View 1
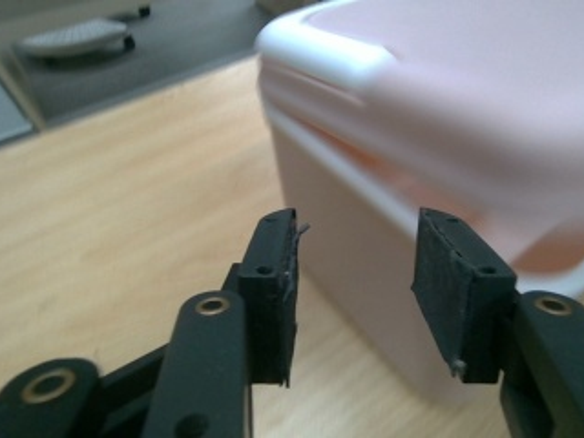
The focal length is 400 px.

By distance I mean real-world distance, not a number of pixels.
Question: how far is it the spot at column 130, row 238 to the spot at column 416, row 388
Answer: 23 cm.

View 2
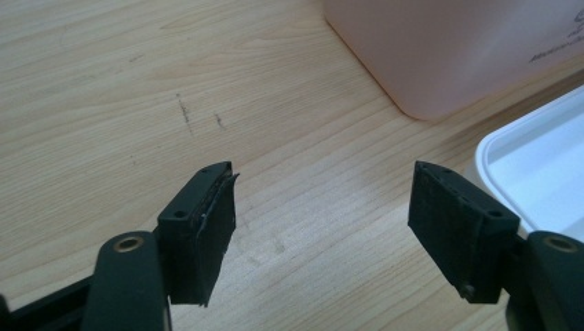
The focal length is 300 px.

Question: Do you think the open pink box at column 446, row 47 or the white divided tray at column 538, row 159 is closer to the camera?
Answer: The open pink box.

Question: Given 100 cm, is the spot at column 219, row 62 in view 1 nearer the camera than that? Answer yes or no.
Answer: No.

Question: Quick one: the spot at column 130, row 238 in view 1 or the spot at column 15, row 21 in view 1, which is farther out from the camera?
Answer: The spot at column 15, row 21 in view 1.

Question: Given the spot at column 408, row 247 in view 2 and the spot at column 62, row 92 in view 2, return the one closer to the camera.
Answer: The spot at column 408, row 247 in view 2.

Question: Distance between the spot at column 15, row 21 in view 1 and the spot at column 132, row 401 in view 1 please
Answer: 145 cm.

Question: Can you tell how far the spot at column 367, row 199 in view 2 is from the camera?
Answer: 19 cm.

